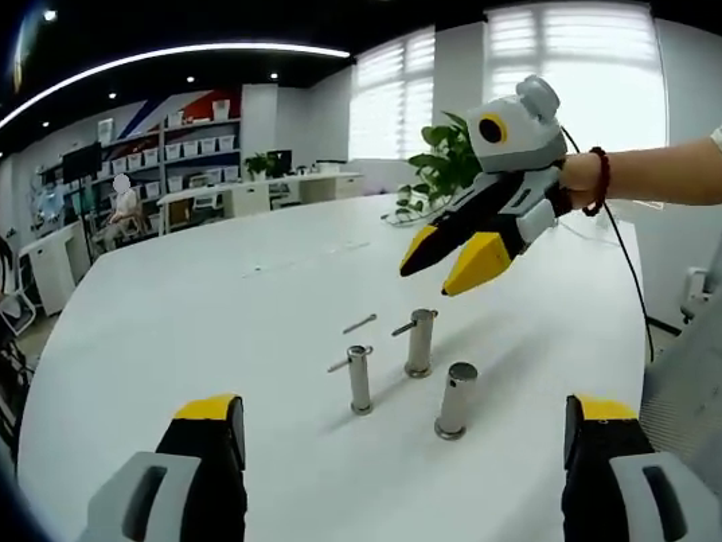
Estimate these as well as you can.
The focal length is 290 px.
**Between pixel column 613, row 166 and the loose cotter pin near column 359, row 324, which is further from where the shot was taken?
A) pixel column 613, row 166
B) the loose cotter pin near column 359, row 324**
B

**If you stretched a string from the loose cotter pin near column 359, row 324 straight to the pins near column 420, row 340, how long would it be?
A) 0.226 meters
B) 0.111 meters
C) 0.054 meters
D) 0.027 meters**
B

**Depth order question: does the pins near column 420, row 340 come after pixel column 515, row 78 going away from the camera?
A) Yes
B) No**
B

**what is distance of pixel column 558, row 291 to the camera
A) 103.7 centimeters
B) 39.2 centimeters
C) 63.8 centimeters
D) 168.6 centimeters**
B

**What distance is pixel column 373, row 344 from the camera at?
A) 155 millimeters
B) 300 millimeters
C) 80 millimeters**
B

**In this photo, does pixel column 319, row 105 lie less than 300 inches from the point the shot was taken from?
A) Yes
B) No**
A

